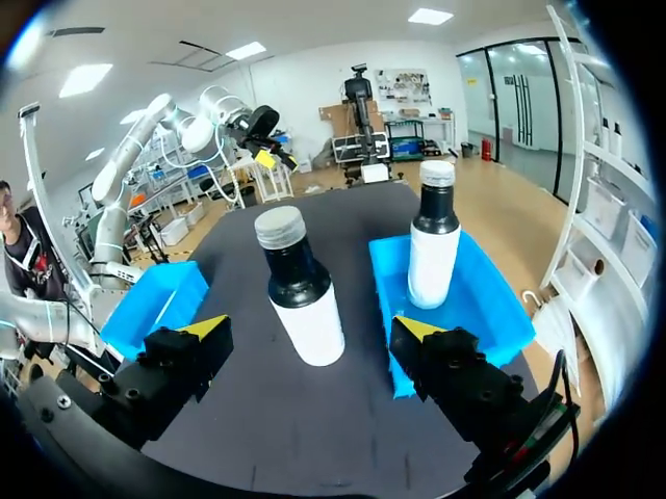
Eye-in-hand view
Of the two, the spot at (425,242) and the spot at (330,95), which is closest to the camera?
the spot at (425,242)
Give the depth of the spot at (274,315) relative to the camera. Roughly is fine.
340 mm
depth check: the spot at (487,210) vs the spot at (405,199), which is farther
the spot at (487,210)
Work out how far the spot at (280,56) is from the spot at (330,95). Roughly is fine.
1301 mm
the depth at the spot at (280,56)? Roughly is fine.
3016 mm
